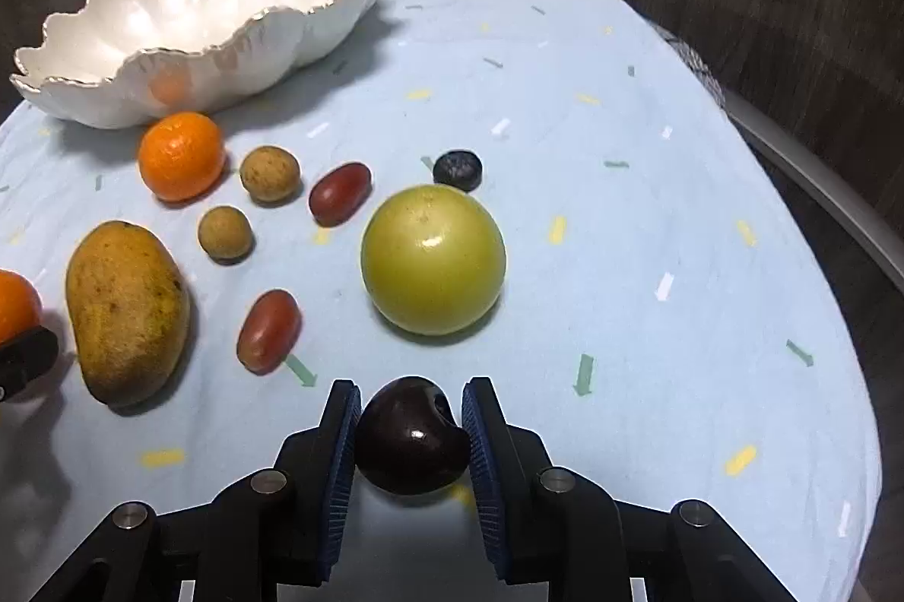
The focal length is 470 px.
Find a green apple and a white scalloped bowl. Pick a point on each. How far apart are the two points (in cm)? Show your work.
Green apple: at (430, 245), depth ≈ 13.4 cm
White scalloped bowl: at (210, 29), depth ≈ 33.7 cm
Difference in the image plane ≈ 26.6 cm
Depth difference = 33.7 - 13.4 = 20.3 cm
Distance = sqrt(difference in the image plane^2 + depth difference^2) = sqrt(26.6^2 + 20.3^2) = 33.5 cm
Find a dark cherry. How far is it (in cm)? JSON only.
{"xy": [413, 448], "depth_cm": 10.0}
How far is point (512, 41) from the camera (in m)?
0.294
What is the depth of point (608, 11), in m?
0.324
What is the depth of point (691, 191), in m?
0.192
